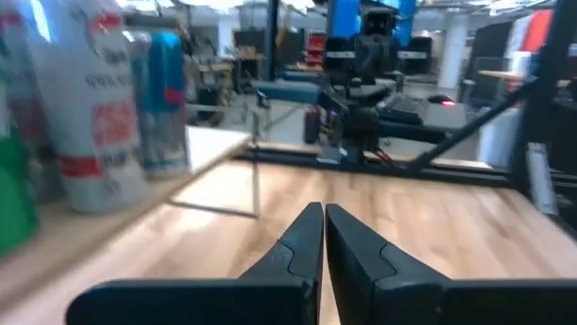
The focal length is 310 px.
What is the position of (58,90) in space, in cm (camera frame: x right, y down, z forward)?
(-14.9, -4.6, 20.0)

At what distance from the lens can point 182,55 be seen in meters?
0.29

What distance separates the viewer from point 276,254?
6.8 centimetres

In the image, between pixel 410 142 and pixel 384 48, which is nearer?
pixel 384 48

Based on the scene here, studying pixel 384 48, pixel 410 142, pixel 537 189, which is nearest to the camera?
pixel 384 48

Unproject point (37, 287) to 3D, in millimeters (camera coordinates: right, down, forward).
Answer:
(-140, 70, 172)

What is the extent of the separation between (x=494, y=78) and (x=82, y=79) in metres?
3.75

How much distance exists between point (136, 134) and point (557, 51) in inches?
28.78

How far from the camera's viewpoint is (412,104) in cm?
106.8

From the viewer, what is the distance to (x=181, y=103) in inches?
11.60

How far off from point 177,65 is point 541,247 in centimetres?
56.2

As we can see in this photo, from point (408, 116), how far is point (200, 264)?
787 mm

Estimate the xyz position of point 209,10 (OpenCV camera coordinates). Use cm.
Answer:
(-103.8, -199.6, 402.2)

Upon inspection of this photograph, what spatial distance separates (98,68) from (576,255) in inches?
24.68

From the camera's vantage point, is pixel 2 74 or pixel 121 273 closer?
pixel 2 74

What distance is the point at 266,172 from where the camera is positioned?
28.02 inches

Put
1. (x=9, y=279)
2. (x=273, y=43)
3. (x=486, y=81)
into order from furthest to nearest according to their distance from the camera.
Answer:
1. (x=486, y=81)
2. (x=273, y=43)
3. (x=9, y=279)

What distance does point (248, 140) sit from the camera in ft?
1.51

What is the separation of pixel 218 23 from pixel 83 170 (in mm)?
4312

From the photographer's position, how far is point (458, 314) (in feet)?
0.11

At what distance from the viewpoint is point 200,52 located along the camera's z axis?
4.23 meters

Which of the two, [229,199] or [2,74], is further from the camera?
[229,199]

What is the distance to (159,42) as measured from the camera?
0.877 feet
